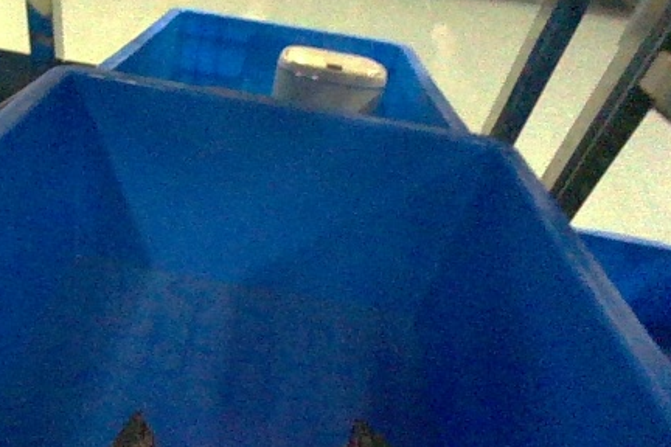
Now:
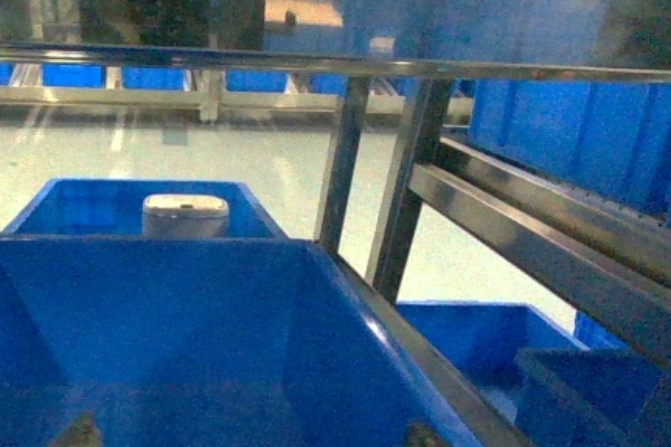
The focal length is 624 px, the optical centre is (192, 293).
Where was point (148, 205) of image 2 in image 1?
[285, 58]
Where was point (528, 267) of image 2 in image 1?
out of view
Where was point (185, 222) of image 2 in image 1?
[328, 88]
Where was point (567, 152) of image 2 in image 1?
out of view
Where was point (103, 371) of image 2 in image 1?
[194, 261]
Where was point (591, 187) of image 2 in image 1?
out of view
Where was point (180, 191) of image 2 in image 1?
[327, 46]
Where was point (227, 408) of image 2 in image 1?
[339, 338]
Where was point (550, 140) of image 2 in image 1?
out of view
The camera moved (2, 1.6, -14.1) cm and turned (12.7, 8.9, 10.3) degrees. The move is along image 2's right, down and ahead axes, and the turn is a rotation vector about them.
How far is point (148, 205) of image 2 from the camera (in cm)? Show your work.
Match in image 1: (285, 58)
Lens distortion: small
Without the rotation = (285, 58) rotated by (-12.7, -8.9, -10.3) degrees = (156, 203)
Disparity in x = 156 - 148 = 8 px, too small to triangulate
Depth ≈ 94.5 cm
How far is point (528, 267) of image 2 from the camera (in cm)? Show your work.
Match in image 1: out of view, so can't triangulate
Depth ≈ 69.4 cm
